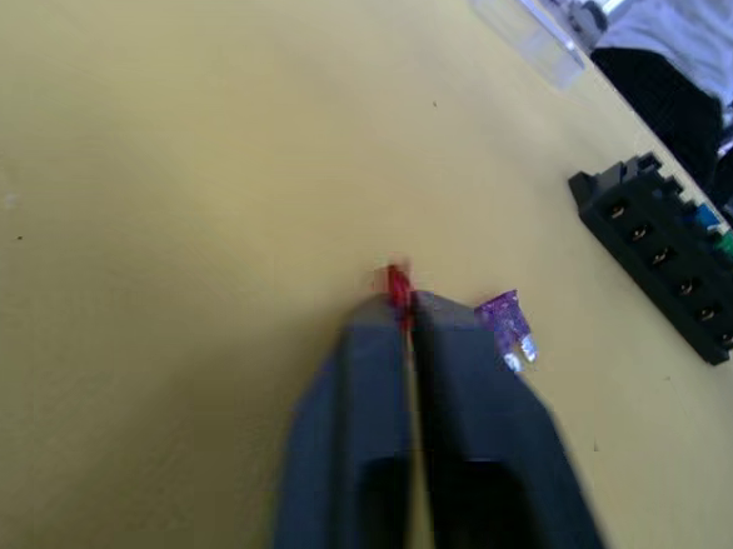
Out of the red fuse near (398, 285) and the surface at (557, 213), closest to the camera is the red fuse near (398, 285).
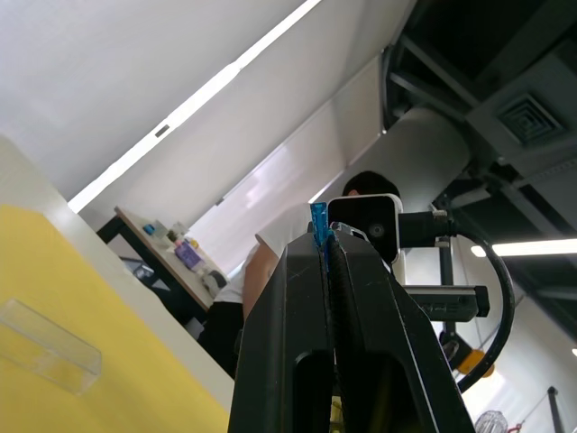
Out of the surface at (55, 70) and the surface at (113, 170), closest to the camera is the surface at (55, 70).
